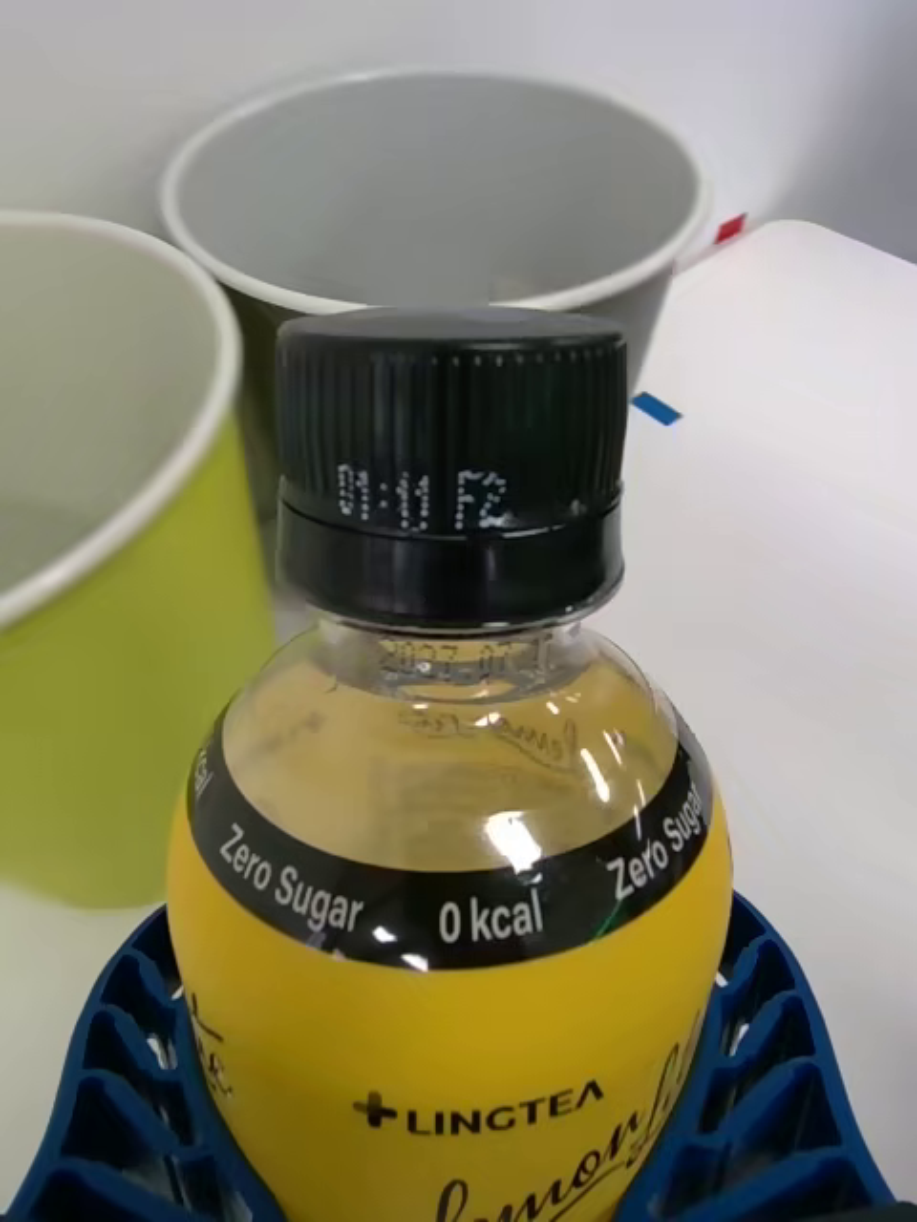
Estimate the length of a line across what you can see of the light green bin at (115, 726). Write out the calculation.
Actual span ≈ 27.9 cm
Edges: (137, 233), (137, 905)
Span in pixels = 905 − 233 = 672 px
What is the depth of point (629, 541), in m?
0.484
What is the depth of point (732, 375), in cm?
58.8
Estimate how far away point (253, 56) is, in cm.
30.7
